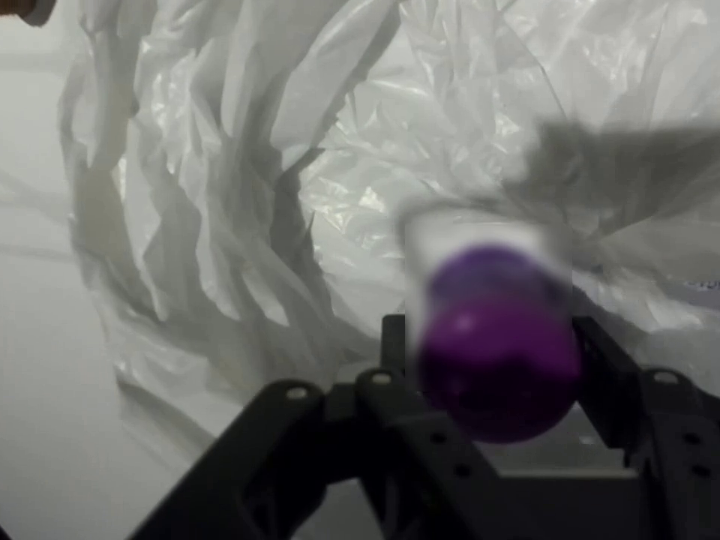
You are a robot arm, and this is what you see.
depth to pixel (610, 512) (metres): 0.09
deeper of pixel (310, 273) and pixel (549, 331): pixel (310, 273)
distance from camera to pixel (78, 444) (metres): 0.35
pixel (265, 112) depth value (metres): 0.19
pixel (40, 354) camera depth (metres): 0.33
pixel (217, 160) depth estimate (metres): 0.18
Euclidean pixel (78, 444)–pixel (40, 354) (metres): 0.07
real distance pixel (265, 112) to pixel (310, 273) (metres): 0.06
